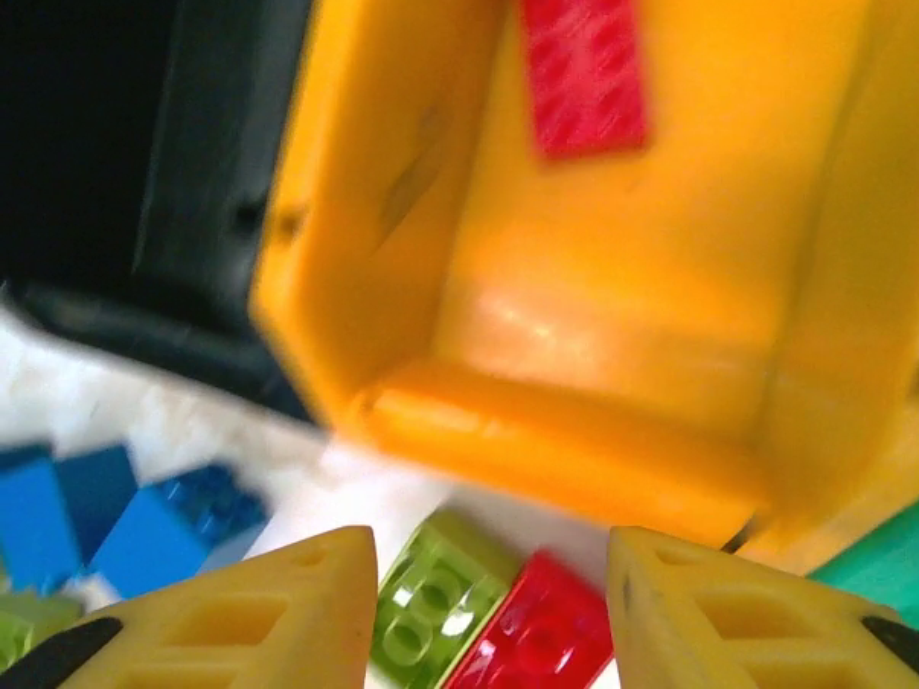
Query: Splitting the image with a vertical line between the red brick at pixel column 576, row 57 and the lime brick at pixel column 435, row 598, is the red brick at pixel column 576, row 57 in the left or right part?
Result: right
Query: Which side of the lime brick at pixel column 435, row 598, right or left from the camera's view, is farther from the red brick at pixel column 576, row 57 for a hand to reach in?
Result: left
